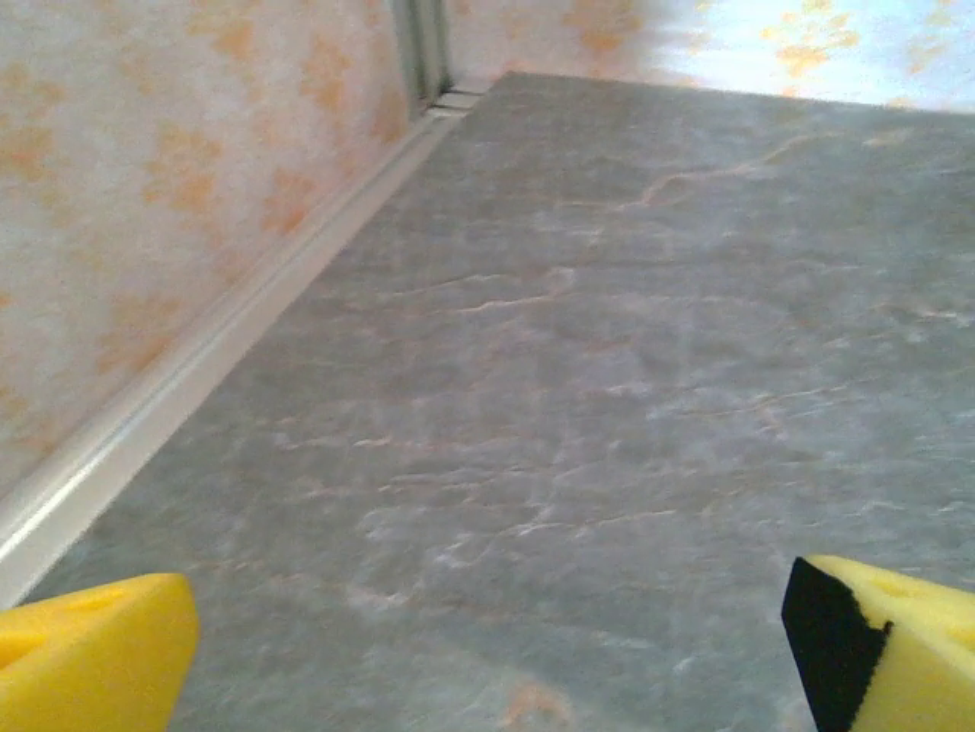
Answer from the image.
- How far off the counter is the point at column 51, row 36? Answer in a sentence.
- Measured up from the counter, the point at column 51, row 36 is at 11 centimeters.
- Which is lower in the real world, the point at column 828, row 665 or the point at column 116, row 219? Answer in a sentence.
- Of the point at column 828, row 665 and the point at column 116, row 219, the point at column 116, row 219 is lower.
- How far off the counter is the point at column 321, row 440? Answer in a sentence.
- The point at column 321, row 440 is 0 centimeters above the counter.
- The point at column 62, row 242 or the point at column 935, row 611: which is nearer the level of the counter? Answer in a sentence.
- Of the point at column 62, row 242 and the point at column 935, row 611, the point at column 62, row 242 is lower.
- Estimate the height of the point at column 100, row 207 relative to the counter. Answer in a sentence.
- Measured up from the counter, the point at column 100, row 207 is at 4 centimeters.
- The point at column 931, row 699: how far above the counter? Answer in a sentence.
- Relative to the counter, the height of the point at column 931, row 699 is 11 centimeters.
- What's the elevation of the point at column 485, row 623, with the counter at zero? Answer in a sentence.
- Measured up from the counter, the point at column 485, row 623 is at 0 centimeters.
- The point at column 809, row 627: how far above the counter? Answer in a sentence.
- Relative to the counter, the height of the point at column 809, row 627 is 10 centimeters.
